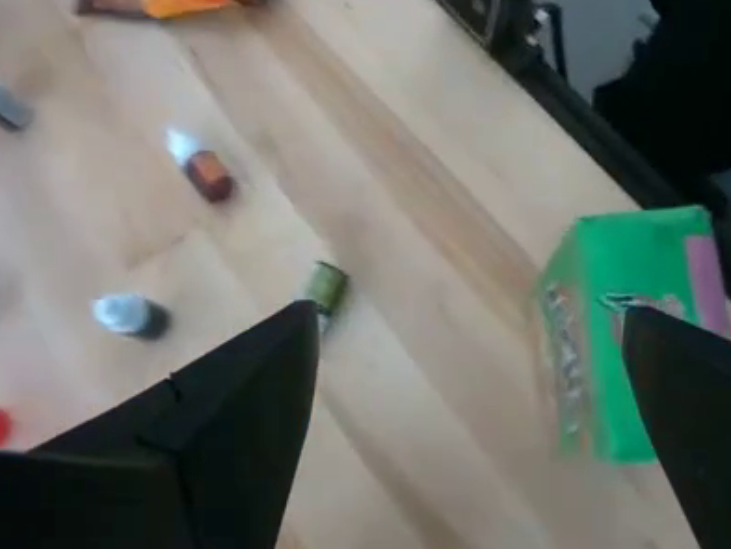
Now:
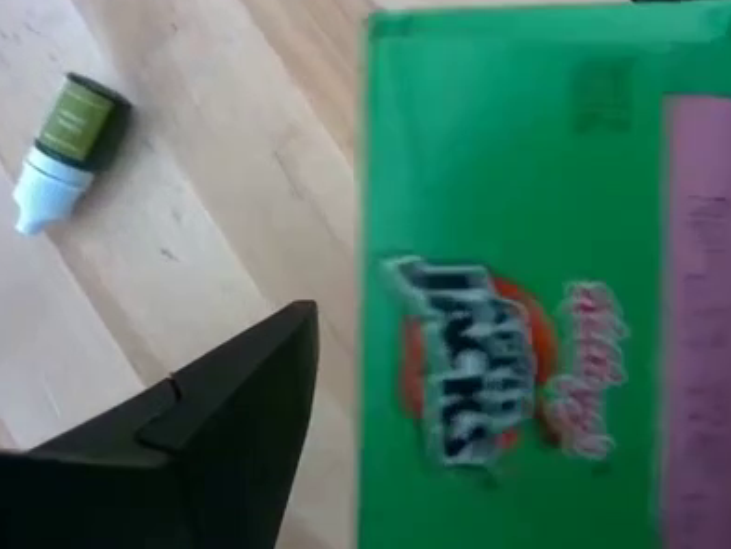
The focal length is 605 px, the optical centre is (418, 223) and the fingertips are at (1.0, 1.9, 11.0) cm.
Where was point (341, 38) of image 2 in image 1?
[466, 229]
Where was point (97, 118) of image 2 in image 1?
[334, 284]
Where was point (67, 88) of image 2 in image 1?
[318, 268]
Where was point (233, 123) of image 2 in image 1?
[407, 281]
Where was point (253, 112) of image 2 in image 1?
[419, 275]
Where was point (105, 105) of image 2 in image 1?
[339, 276]
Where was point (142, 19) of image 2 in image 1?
[348, 229]
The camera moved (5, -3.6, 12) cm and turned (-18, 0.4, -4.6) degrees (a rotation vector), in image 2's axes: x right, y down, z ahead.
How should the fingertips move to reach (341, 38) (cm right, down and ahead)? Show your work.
Match in image 1: (466, 229)
Lens distortion: small
Without the rotation = (466, 229) rotated by (18, -0.4, 4.6) degrees = (471, 37)
Shift in x = 471 - 341 = 130 px
Pixels from centre = 471 - 418 = 53 px
Depth = (focal length * move right - pixels from centre * move ahead) / shift = (605 * 5 - 53 * 12) / 130 = (3025 - 636) / 130 = 2389 / 130 = 18.4 cm
Right of the camera = (x - centre x) * depth / focal length = (341 - 418) * 18.4 / 605 = -2.3 cm
Down from the camera = (y - centre y) * depth / focal length = (38 - 223) * 18.4 / 605 = -5.6 cm
Offset = (right, down, depth) - fingertips = (-2.3, -5.6, 18.4) - (1.0, 1.9, 11.0) = (-3.3, -7.5, 7.4) cm
If I closed now, would that point be between the fingertips? no
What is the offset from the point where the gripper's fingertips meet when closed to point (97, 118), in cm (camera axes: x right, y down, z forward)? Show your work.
Match in image 1: (334, 284)
Lens distortion: small
Without the rotation = (334, 284) rotated by (18, -0.4, 4.6) degrees = (331, 85)
Shift in x = 331 - 97 = 234 px
Pixels from centre = 331 - 418 = -87 px
Depth = (focal length * move right - pixels from centre * move ahead) / shift = (605 * 5 - (-87) * 12) / 234 = (3025 - (-1044)) / 234 = 4069 / 234 = 17.4 cm
Right of the camera = (x - centre x) * depth / focal length = (97 - 418) * 17.4 / 605 = -9.2 cm
Down from the camera = (y - centre y) * depth / focal length = (118 - 223) * 17.4 / 605 = -3.0 cm
Offset = (right, down, depth) - fingertips = (-9.2, -3.0, 17.4) - (1.0, 1.9, 11.0) = (-10.2, -4.9, 6.4) cm
If I closed now, would that point be between the fingertips? no
